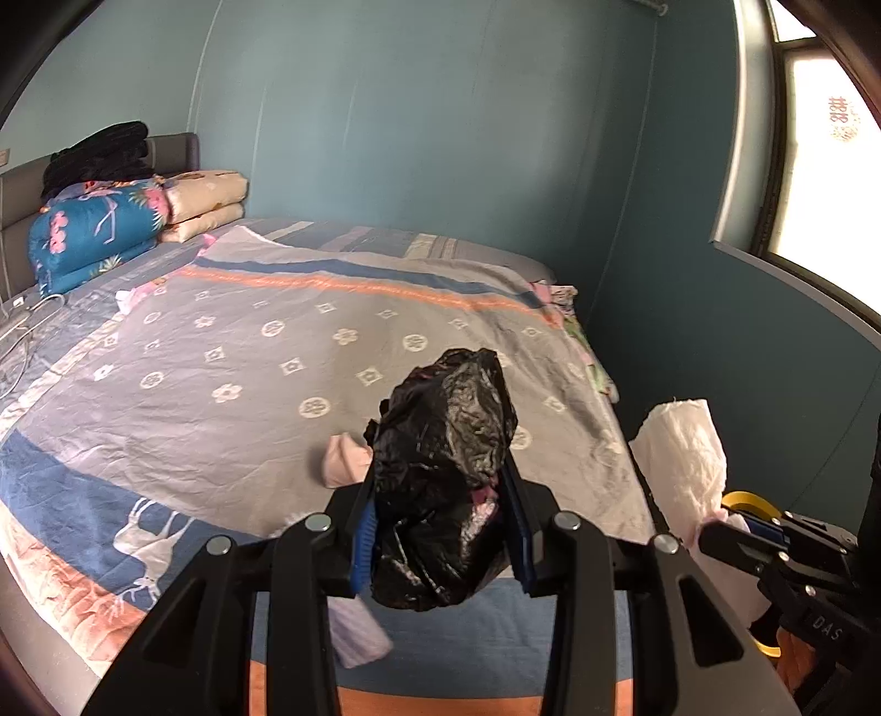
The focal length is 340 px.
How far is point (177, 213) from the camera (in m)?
1.040
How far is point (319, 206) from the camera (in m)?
1.601
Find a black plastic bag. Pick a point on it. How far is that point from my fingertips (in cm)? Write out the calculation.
Where the fingertips would meet: pixel (440, 462), depth ~ 13.1 cm
Black plastic bag: pixel (441, 436), depth ~ 8.6 cm
Ahead = object depth - fingertip depth = 8.6 - 13.1 = -4.5 cm
Right of the fingertips ~ 0.1 cm
Down from the fingertips ~ -1.9 cm
Straight-line distance = sqrt(ahead**2 + right**2 + down**2) = sqrt((-4.5)**2 + 0.1**2 + (-1.9)**2) = 4.9 cm
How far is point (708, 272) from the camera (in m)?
0.730
